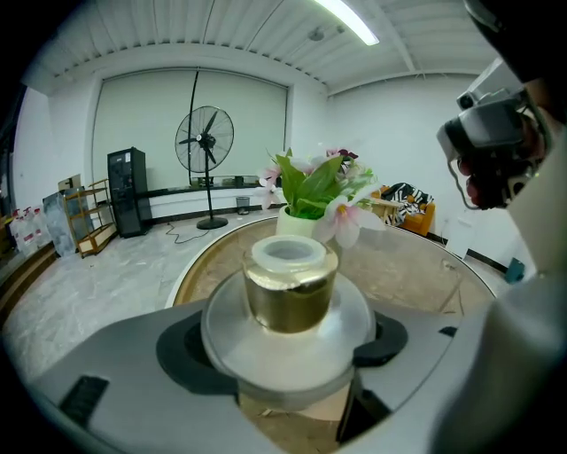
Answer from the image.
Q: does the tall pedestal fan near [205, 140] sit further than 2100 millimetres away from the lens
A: no
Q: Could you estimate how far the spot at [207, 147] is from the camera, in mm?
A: 1296 millimetres
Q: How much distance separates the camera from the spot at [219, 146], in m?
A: 1.32 metres
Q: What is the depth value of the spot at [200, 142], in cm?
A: 123 centimetres
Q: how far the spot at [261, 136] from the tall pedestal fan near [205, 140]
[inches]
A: 52 inches
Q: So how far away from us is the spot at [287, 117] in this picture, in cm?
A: 230 centimetres
